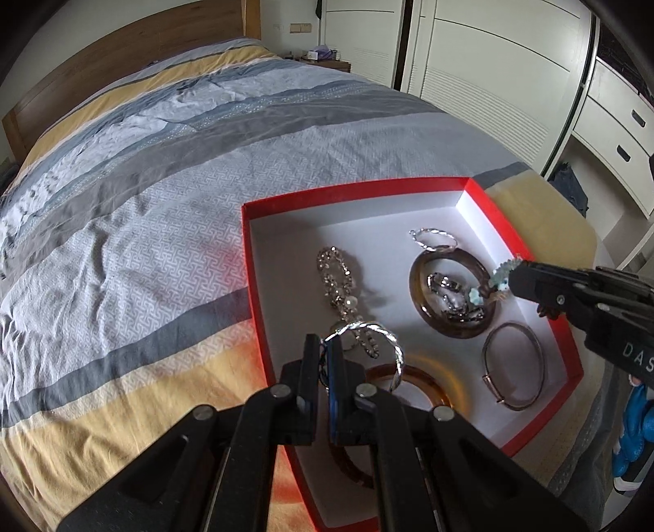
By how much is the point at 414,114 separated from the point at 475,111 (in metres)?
0.825

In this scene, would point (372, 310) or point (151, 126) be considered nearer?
point (372, 310)

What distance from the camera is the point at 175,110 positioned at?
41.7cm

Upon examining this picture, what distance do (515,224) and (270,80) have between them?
689 mm

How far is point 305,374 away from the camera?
8.8cm

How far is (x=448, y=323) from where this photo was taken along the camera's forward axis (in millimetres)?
153

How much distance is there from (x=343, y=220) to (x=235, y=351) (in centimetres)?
12.9

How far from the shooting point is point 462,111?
2.831ft

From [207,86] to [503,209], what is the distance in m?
0.814

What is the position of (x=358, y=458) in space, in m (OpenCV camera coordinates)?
(0.019, 0.100, 0.110)

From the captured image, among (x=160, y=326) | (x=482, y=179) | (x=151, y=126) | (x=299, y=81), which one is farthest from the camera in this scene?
(x=299, y=81)

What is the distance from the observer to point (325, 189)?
173 mm

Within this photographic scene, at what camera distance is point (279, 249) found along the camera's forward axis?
7.27 inches

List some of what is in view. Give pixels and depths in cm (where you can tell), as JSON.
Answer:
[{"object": "bed", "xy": [163, 184], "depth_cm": 23.2}, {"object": "twisted silver bangle", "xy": [378, 336]}, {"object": "red box", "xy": [249, 261], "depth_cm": 14.3}]

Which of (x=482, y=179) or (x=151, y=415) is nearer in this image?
(x=151, y=415)

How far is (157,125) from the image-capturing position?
0.370 m

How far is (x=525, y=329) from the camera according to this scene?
153 mm

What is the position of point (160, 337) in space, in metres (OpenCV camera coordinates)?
(-0.113, 0.043, 0.143)
